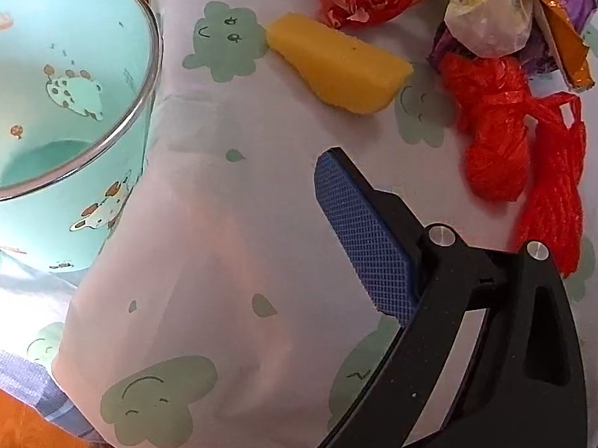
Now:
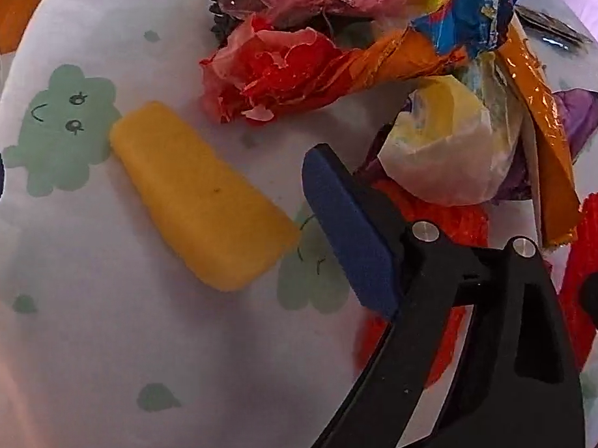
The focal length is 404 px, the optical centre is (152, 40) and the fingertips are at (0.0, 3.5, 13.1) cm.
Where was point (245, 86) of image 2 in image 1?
out of view
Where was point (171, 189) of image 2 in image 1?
[325, 48]
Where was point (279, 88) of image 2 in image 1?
out of view
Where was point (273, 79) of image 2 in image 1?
out of view
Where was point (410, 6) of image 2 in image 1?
out of view
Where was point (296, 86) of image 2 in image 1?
out of view
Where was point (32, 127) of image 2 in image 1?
[202, 41]
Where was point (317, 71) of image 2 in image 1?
out of view
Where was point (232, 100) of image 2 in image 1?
[340, 9]
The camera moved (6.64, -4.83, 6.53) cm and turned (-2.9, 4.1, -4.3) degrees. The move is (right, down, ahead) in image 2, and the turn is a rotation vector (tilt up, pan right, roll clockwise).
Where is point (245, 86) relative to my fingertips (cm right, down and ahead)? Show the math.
Same point in image 1: out of view, so can't triangulate
Depth by eye ≈ 15.8 cm
Right of the camera = (x − centre x) × depth ÷ focal length = (245 − 152) × 15.8 ÷ 404 = 3.6 cm
Down from the camera = (y − centre y) × depth ÷ focal length = (86 − 40) × 15.8 ÷ 404 = 1.8 cm
From the fingertips = (right, down, depth) − fingertips = (3.6, 1.8, 15.8) − (0.0, 3.5, 13.1) = (3.6, -1.7, 2.7) cm
Between the fingers? no
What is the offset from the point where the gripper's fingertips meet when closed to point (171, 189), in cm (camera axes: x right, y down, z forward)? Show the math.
Same point in image 1: (325, 48)
Lens distortion: small
Without the rotation = (325, 48) rotated by (2.9, -4.1, 4.3) degrees = (291, 39)
Shift in y = 39 − 189 = -150 px
Pixels from centre = 39 − 40 = -1 px
Depth = (focal length × move down − pixels from centre × move ahead) ÷ shift = (404 × (-4.83) − (-1) × 6.53) ÷ (-150) = (-1951.32 − (-6.53)) ÷ (-150) = -1944.79 ÷ (-150) = 13.0 cm
Right of the camera ≈ 0.6 cm
Down from the camera ≈ 5.0 cm
From the fingertips = (right, down, depth) − fingertips = (0.6, 5.0, 13.0) − (0.0, 3.5, 13.1) = (0.6, 1.5, -0.1) cm
Between the fingers? maybe
